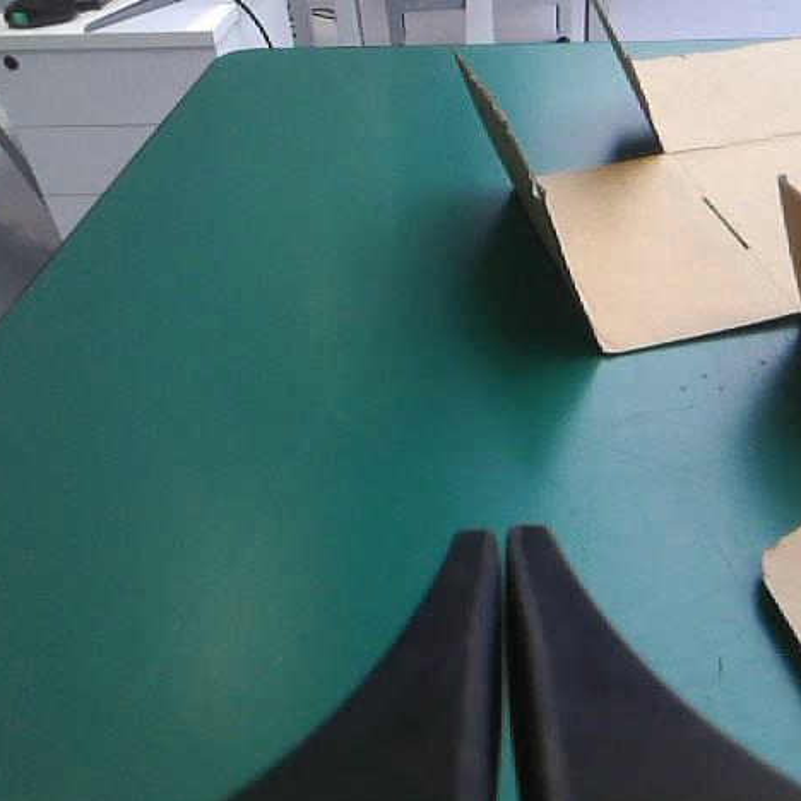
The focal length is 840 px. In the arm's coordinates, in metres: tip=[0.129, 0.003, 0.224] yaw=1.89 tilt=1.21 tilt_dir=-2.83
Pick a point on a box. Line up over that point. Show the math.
Box: pixel (673, 257)
Spot straight below the gripper: below the image
Error right in the image ≈ 0.101 m
Error up in the image ≈ 0.319 m
Image right, in the arm's axes = (cos(yaw), sin(yaw)) = (cos(1.89), sin(1.89)) = (-0.314, 0.949)
Image up, in the arm's axes = (-sin(yaw), cos(yaw)) = (-0.949, -0.314)
Move = error right × image right + error up × image up = 0.101 × (-0.314, 0.949) + 0.319 × (-0.949, -0.314) = (-0.334, -0.004) m
New position = tip + move = (0.129, 0.003) + (-0.334, -0.004) = (-0.205, -0.001) m
Length of the move = √((-0.334)² + (-0.004)²) = 0.334 m
Lined up already (within 0.02 m)? 0.334 ≥ 0.02, so no
